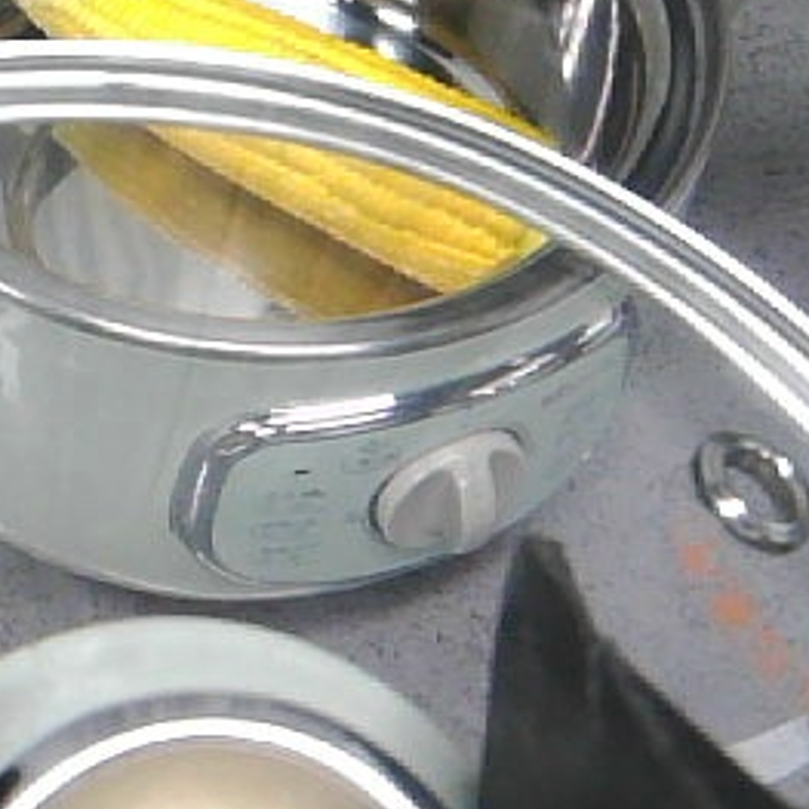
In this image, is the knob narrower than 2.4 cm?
no
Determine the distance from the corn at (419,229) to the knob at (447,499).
~7.0 cm
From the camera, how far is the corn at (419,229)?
~37.5 cm
